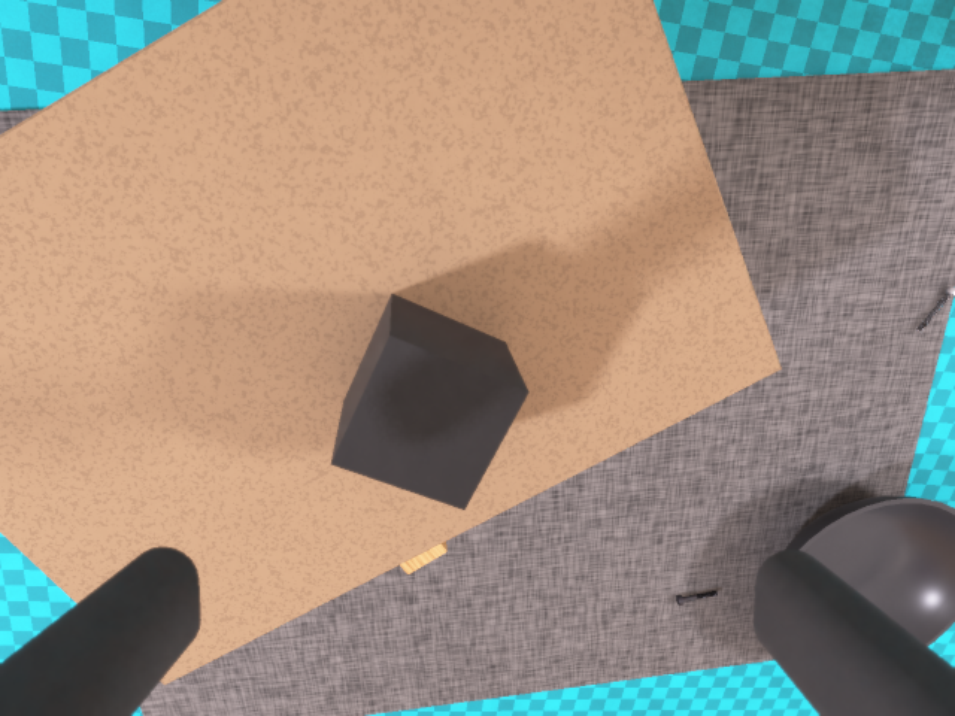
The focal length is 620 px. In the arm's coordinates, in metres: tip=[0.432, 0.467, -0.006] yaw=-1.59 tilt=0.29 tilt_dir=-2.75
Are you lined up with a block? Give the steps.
Block: pixel (429, 404)
Where the gripper would land: (456, 465)
Error right in the image ~ -0.006 m
Error up in the image ~ 0.017 m
Image right, in the arm's axes = (cos(yaw), sin(yaw)) = (cos(-1.59), sin(-1.59)) = (-0.019, -1.000)
Image up, in the arm's axes = (-sin(yaw), cos(yaw)) = (1.000, -0.019)
Move = error right * image right + error up * image up = -0.006 * (-0.019, -1.000) + 0.017 * (1.000, -0.019) = (0.017, 0.006) m
New position = tip + move = (0.432, 0.467) + (0.017, 0.006) = (0.449, 0.473) m
Length of the move = sqrt(0.017**2 + 0.006**2) = 0.018 m
Lined up (within 0.02 m)? 0.018 < 0.02, so yes
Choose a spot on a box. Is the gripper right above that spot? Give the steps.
Box: pixel (285, 251)
Where the gripper would land: (456, 465)
Error right in the image ~ -0.043 m
Error up in the image ~ 0.047 m
Image right, in the arm's axes = (cos(yaw), sin(yaw)) = (cos(-1.59), sin(-1.59)) = (-0.019, -1.000)
Image up, in the arm's axes = (-sin(yaw), cos(yaw)) = (1.000, -0.019)
Move = error right * image right + error up * image up = -0.043 * (-0.019, -1.000) + 0.047 * (1.000, -0.019) = (0.048, 0.042) m
New position = tip + move = (0.432, 0.467) + (0.048, 0.042) = (0.480, 0.509) m
Length of the move = sqrt(0.048**2 + 0.042**2) = 0.064 m
Lined up (within 0.02 m)? 0.064 >= 0.02, so no
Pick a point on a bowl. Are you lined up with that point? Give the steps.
Bowl: pixel (893, 557)
Where the gripper would land: (456, 465)
Error right in the image ~ 0.265 m
Error up in the image ~ -0.155 m
Image right, in the arm's axes = (cos(yaw), sin(yaw)) = (cos(-1.59), sin(-1.59)) = (-0.019, -1.000)
Image up, in the arm's axes = (-sin(yaw), cos(yaw)) = (1.000, -0.019)
Move = error right * image right + error up * image up = 0.265 * (-0.019, -1.000) + (-0.155) * (1.000, -0.019) = (-0.160, -0.262) m
New position = tip + move = (0.432, 0.467) + (-0.160, -0.262) = (0.272, 0.205) m
Length of the move = sqrt((-0.160)**2 + (-0.262)**2) = 0.307 m
Lined up (within 0.02 m)? 0.307 >= 0.02, so no
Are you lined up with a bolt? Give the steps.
Bolt: pixel (694, 597)
Where the gripper would land: (456, 465)
Error right in the image ~ 0.146 m
Error up in the image ~ -0.173 m
Image right, in the arm's axes = (cos(yaw), sin(yaw)) = (cos(-1.59), sin(-1.59)) = (-0.019, -1.000)
Image up, in the arm's axes = (-sin(yaw), cos(yaw)) = (1.000, -0.019)
Move = error right * image right + error up * image up = 0.146 * (-0.019, -1.000) + (-0.173) * (1.000, -0.019) = (-0.176, -0.143) m
New position = tip + move = (0.432, 0.467) + (-0.176, -0.143) = (0.256, 0.324) m
Length of the move = sqrt((-0.176)**2 + (-0.143)**2) = 0.227 m
Lined up (within 0.02 m)? 0.227 >= 0.02, so no
